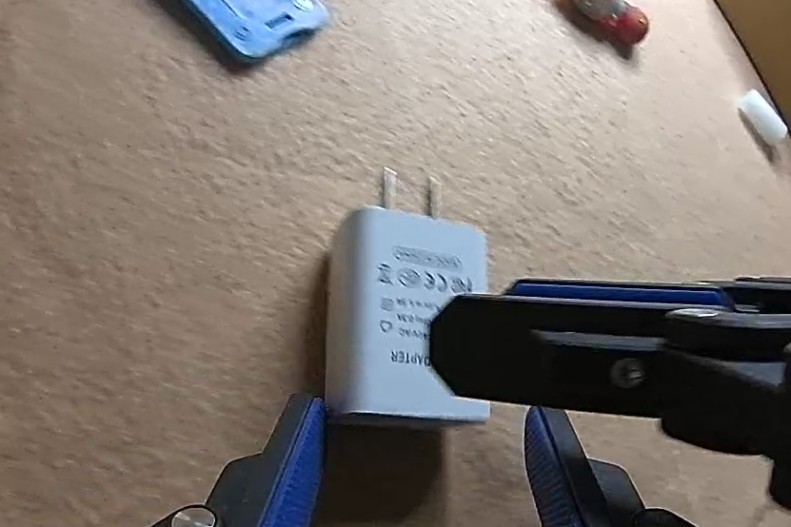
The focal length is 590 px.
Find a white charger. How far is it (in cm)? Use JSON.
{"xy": [395, 265], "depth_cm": 12.7}
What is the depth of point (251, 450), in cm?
12.1
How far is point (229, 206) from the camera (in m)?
0.140
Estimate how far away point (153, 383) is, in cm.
11.7
